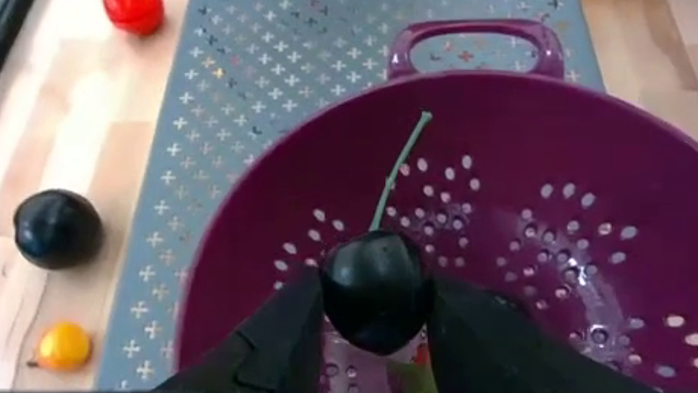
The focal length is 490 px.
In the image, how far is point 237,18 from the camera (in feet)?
0.910

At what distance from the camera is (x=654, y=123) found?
13.7 cm

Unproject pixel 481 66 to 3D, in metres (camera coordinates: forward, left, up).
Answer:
(0.243, -0.064, 0.064)

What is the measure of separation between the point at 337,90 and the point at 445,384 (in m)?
0.180

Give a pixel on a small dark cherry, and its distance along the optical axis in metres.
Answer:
(374, 292), 0.098 metres

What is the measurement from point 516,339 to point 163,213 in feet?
0.608

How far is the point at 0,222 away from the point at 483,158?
404 mm

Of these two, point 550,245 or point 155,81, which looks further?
point 155,81

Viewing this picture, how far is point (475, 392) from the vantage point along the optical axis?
3.04 inches

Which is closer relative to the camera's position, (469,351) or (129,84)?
(469,351)

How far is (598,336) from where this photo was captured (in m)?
0.153

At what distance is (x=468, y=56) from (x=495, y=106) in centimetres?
10.0

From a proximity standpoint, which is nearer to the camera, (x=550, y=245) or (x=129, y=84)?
(x=550, y=245)

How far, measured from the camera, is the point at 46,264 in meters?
0.340

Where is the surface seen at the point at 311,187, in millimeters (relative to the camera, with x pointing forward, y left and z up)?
(161, 12, 3)

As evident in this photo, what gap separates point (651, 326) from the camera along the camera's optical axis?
143mm

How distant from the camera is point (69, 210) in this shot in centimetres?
34.3

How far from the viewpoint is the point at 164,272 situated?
0.679ft
